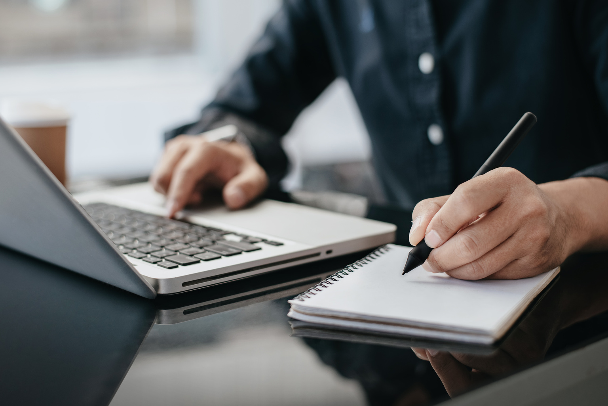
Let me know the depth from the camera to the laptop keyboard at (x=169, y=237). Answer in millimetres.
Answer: 596 mm
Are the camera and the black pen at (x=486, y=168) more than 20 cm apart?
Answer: yep
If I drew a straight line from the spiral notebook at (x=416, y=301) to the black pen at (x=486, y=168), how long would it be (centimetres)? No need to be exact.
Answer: 15 cm
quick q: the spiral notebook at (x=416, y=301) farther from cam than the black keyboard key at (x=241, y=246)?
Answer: nope
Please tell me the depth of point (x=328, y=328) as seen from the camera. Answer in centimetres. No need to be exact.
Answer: 44 cm
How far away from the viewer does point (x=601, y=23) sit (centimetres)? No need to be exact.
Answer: 79 cm
